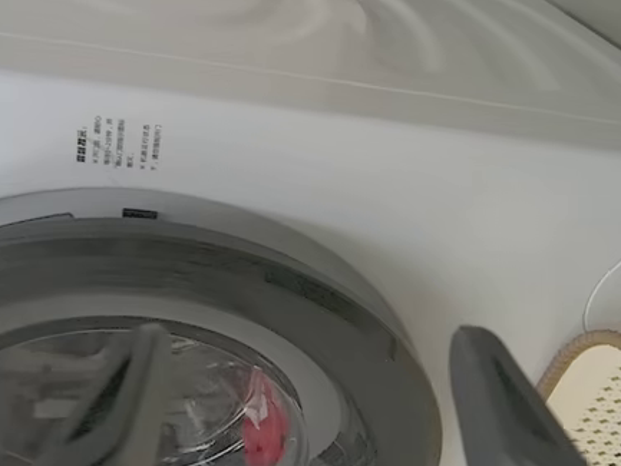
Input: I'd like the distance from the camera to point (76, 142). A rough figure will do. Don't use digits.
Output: three hundred eighty millimetres
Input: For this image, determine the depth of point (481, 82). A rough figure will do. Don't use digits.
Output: four hundred seventy-five millimetres
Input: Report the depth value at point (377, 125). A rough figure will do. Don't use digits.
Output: three hundred ninety-nine millimetres
